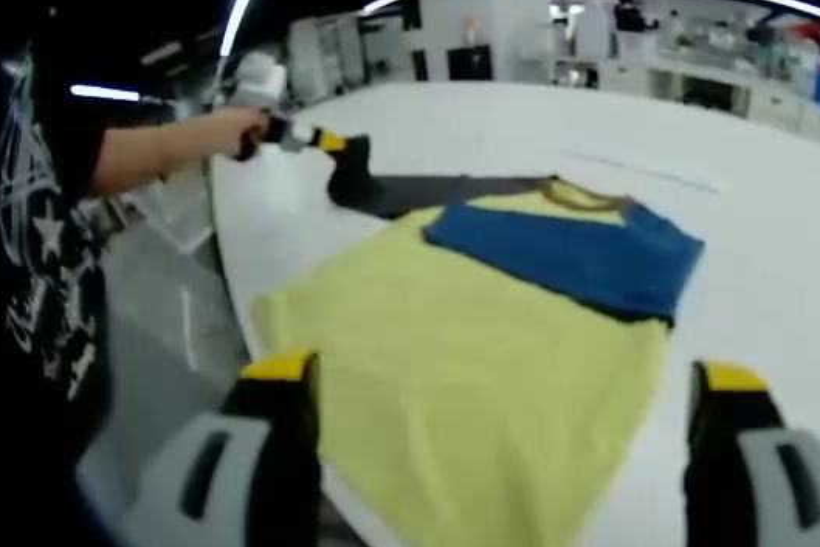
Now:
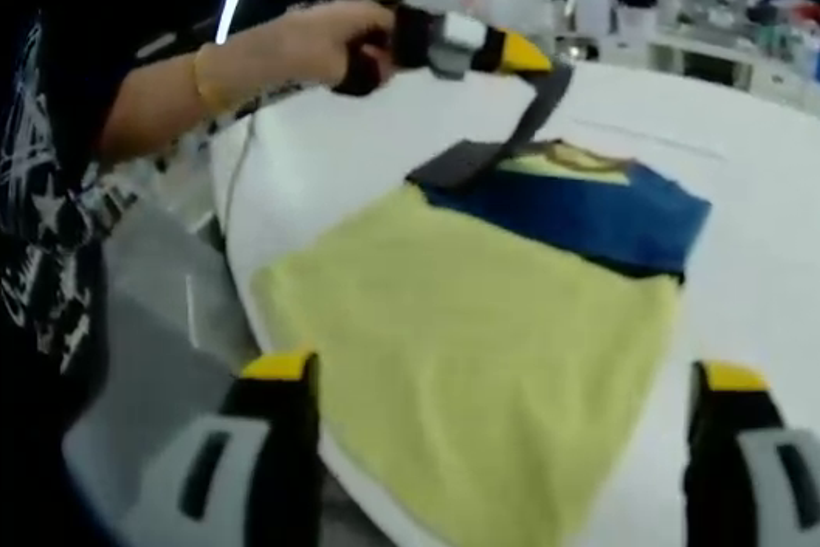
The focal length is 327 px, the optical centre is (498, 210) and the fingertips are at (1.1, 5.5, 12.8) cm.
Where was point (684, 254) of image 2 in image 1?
[675, 298]
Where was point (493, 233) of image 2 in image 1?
[487, 272]
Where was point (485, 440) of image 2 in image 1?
[475, 473]
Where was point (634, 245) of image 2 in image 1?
[626, 288]
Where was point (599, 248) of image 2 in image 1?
[590, 291]
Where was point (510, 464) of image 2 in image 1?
[499, 496]
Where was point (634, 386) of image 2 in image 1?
[621, 430]
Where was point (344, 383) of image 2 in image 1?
[341, 414]
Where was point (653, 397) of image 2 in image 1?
[639, 439]
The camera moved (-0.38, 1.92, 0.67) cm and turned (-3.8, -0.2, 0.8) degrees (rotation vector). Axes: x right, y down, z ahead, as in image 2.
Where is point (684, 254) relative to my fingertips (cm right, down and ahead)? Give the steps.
Same point in image 1: (675, 298)
Lens distortion: too large to triangulate
Estimated depth ≈ 25.5 cm
Right of the camera ≈ 16.5 cm
Down from the camera ≈ 3.9 cm
Offset = (right, down, depth) - fingertips = (16.5, 3.9, 25.5) - (1.1, 5.5, 12.8) = (15.4, -1.6, 12.7) cm
Would closing now pinch that exact spot? no
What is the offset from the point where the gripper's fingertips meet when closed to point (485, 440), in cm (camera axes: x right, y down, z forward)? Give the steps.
Same point in image 1: (475, 473)
Lens distortion: too large to triangulate
Estimated depth ≈ 15.9 cm
Right of the camera ≈ -0.7 cm
Down from the camera ≈ 13.6 cm
Offset = (right, down, depth) - fingertips = (-0.7, 13.6, 15.9) - (1.1, 5.5, 12.8) = (-1.8, 8.1, 3.1) cm
Would closing now pinch that exact spot? no
